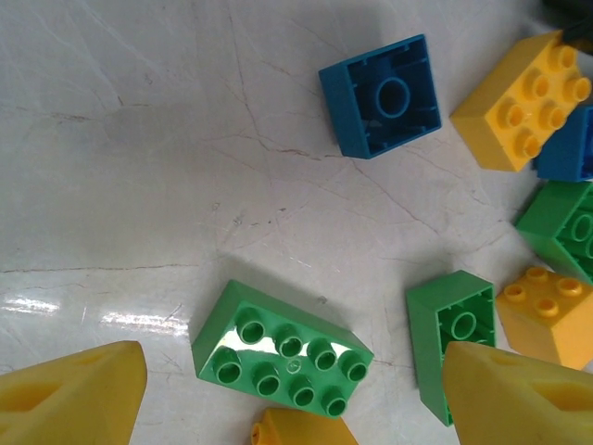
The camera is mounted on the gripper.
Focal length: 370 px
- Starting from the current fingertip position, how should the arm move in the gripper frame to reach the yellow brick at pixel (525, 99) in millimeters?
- 92 mm right / 54 mm up / 81 mm forward
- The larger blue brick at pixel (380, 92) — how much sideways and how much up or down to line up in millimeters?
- 31 mm right / 58 mm up
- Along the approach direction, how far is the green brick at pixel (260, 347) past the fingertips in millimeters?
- 27 mm
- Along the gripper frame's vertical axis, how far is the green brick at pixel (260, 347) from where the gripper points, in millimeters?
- 22 mm down
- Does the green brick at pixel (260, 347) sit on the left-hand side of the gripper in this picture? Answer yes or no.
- Yes
